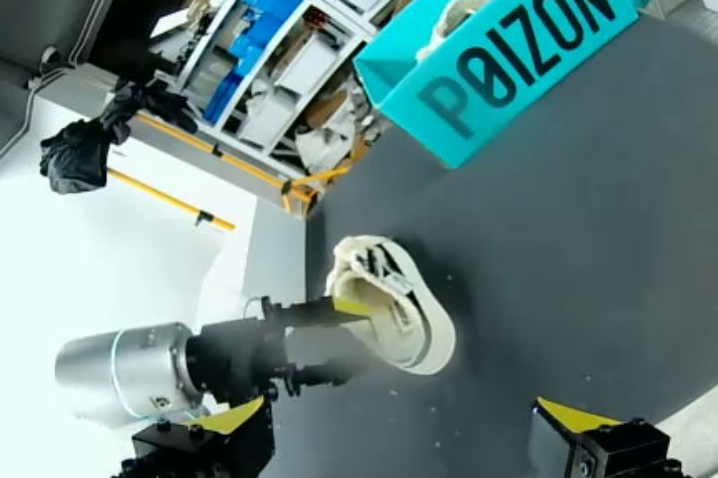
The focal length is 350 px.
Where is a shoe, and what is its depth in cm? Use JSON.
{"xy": [407, 328], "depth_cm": 39.1}
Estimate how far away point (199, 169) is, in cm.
207.5
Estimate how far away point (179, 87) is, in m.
1.785
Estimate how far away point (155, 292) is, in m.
1.556
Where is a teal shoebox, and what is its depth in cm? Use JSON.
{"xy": [562, 4], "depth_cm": 30.6}
